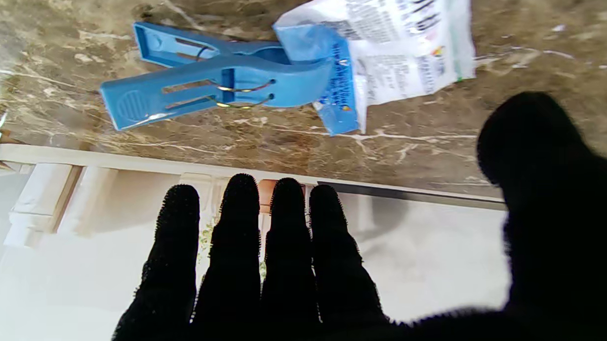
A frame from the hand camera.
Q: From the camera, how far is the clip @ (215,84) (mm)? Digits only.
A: 168
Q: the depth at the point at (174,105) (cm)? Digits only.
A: 15.8
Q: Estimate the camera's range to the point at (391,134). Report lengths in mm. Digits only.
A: 333
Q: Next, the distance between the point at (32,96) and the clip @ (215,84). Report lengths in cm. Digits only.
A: 31.0
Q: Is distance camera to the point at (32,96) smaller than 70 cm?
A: yes
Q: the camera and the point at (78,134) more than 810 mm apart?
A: no
